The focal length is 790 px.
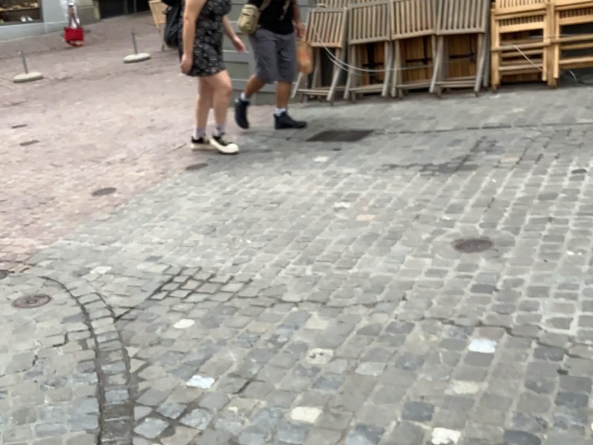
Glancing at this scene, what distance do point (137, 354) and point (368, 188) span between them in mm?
2169

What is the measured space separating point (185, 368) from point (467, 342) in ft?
3.34

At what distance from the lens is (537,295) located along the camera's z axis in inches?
124

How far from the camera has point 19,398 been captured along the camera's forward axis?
2699 millimetres

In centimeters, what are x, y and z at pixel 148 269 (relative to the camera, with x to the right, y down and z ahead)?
(-74, 24, 394)

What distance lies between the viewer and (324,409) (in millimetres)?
2546

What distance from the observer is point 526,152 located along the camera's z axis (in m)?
5.02

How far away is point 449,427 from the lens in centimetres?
238

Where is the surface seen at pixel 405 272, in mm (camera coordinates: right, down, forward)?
(478, 222, 3514)

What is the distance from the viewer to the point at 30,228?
16.0 feet

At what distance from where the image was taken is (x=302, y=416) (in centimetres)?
251

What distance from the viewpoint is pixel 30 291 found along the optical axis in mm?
3806

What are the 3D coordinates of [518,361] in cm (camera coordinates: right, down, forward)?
(74, 46, 269)

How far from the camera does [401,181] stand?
15.9ft

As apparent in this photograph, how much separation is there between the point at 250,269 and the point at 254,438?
4.69 feet
